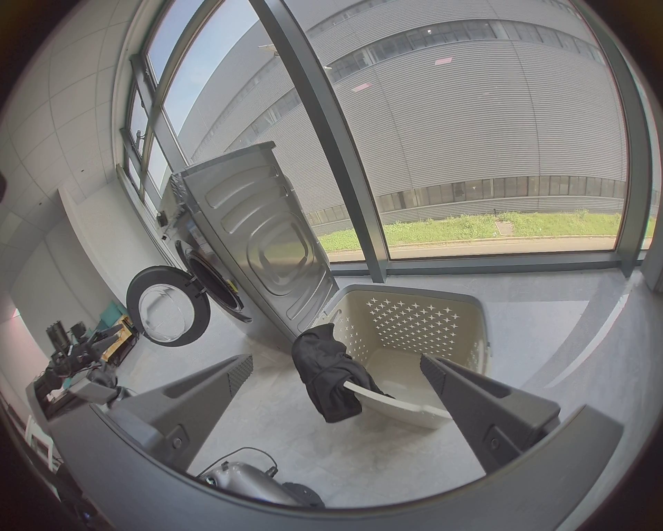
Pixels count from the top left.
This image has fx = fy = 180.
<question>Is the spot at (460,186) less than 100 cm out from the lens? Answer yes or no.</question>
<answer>yes</answer>
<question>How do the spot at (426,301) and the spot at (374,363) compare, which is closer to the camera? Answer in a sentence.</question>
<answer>The spot at (426,301) is in front.</answer>
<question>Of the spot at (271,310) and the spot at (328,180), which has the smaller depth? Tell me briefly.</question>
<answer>The spot at (271,310).</answer>
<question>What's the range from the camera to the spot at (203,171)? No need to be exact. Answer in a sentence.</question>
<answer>It's 39 cm away.</answer>
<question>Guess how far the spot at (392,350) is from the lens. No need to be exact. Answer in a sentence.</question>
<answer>I'd estimate 62 cm.</answer>
